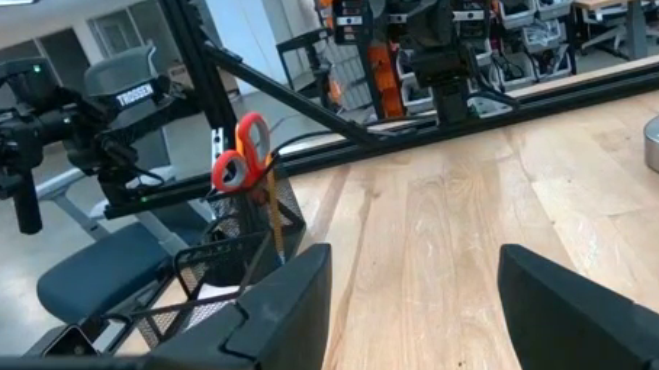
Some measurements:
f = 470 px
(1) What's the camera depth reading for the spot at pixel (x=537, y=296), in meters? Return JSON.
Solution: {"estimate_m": 0.082}
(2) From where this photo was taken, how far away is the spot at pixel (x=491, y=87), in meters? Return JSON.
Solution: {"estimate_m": 0.722}
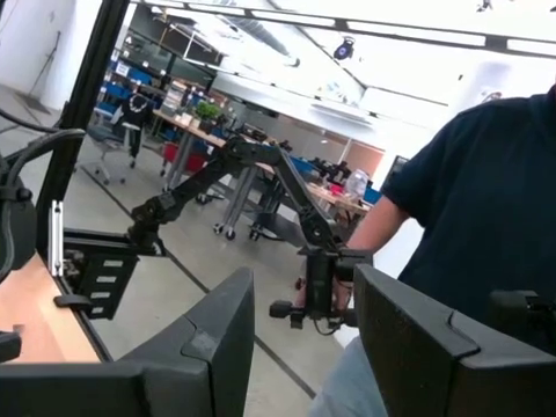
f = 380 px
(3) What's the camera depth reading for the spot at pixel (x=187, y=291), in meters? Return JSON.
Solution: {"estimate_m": 2.664}
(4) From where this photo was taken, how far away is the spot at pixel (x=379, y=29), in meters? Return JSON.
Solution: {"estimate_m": 2.813}
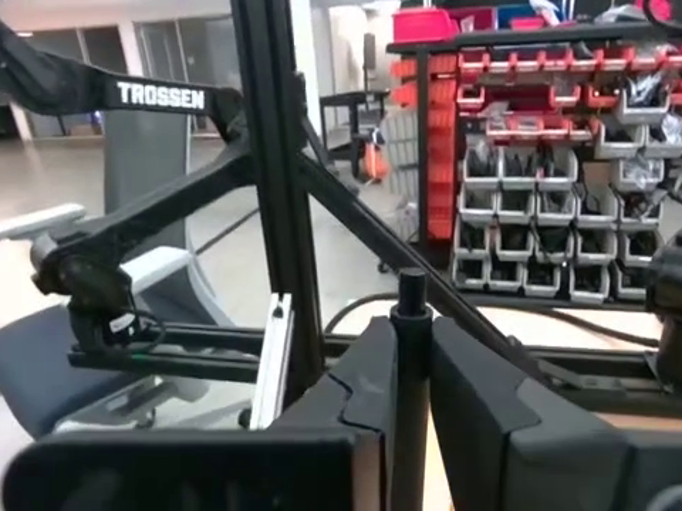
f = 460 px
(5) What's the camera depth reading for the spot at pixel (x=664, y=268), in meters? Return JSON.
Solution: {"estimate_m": 0.355}
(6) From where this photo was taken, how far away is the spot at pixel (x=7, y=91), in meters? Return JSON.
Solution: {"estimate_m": 0.396}
